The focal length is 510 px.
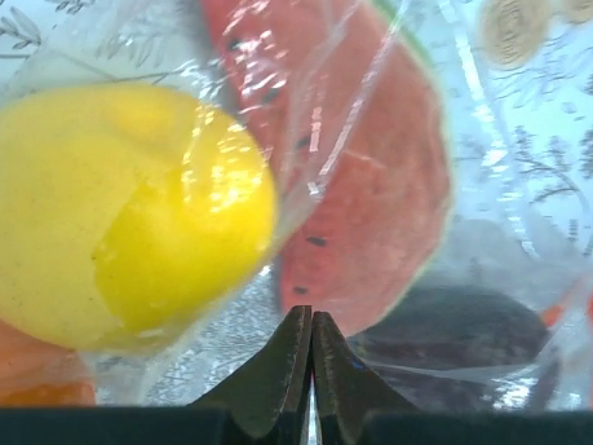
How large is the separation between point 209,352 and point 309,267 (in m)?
0.06

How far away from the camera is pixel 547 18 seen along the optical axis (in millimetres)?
214

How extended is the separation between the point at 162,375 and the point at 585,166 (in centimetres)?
23.5

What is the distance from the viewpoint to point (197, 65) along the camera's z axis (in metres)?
0.16

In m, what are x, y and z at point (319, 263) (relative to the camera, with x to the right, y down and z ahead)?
(0.009, 0.016, 0.191)

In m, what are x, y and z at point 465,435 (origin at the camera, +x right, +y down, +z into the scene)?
(0.011, 0.014, 0.031)

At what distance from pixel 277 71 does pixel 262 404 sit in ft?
0.35

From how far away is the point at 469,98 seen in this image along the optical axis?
213 millimetres

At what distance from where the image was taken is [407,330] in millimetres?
206

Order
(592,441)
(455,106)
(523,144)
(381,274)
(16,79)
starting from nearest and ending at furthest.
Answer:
(592,441) → (16,79) → (381,274) → (455,106) → (523,144)

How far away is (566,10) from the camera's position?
216 millimetres

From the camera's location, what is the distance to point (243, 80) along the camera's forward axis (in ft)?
0.52

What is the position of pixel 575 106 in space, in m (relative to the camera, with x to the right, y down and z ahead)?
(0.135, -0.056, 0.242)

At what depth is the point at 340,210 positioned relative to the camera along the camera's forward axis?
17.9 cm

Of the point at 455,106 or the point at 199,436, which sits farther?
the point at 455,106

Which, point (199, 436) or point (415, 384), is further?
point (415, 384)

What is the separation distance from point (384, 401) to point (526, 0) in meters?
0.19

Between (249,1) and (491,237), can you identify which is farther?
(491,237)

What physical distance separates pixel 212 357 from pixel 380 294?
0.07 m

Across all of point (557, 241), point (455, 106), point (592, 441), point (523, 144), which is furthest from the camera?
point (557, 241)

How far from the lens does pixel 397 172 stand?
0.17m

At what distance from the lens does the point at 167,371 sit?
0.662 feet

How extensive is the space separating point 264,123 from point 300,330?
70 mm
